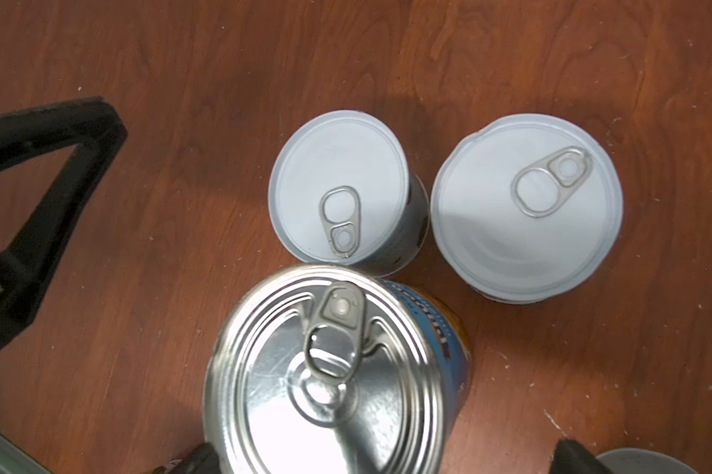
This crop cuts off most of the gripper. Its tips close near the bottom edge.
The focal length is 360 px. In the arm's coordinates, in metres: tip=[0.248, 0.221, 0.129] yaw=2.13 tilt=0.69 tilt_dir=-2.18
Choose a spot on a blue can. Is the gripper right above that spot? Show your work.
Blue can: pixel (331, 415)
Spot straight below the gripper: (396, 443)
Offset right in the picture ≈ -0.022 m
Offset up in the picture ≈ 0.005 m
Picture right, in the arm's axes = (cos(yaw), sin(yaw)) = (cos(2.13), sin(2.13)) = (-0.531, 0.848)
Picture up, in the arm's axes = (-sin(yaw), cos(yaw)) = (-0.848, -0.531)
Move = offset right × picture right + offset up × picture up = -0.022 × (-0.531, 0.848) + 0.005 × (-0.848, -0.531) = (0.007, -0.021) m
Target = tip + move = (0.248, 0.221) + (0.007, -0.021) = (0.255, 0.200) m
Distance to move = √(0.007² + (-0.021)²) = 0.022 m
Lined up (within 0.02 m)? 0.022 ≥ 0.02, so no
